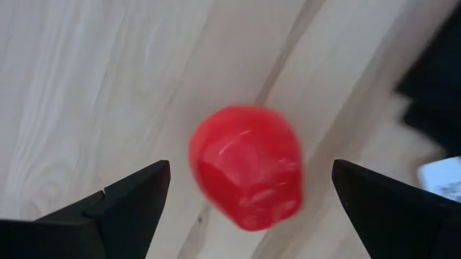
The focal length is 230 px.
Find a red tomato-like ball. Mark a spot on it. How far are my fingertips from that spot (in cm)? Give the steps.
Where the fingertips would meet: at (254, 172), depth ≈ 11.0 cm
Red tomato-like ball: at (245, 150), depth ≈ 10.2 cm
Forward = object depth − fingertip depth = 10.2 − 11.0 = -0.8 cm
Right of the fingertips ≈ -0.4 cm
Down from the fingertips ≈ -1.1 cm
Straight-line distance = √(forward² + right² + down²) = √((-0.8)² + (-0.4)² + (-1.1)²) = 1.4 cm
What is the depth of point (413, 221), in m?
0.066
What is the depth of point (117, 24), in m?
0.141
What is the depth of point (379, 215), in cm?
7.8
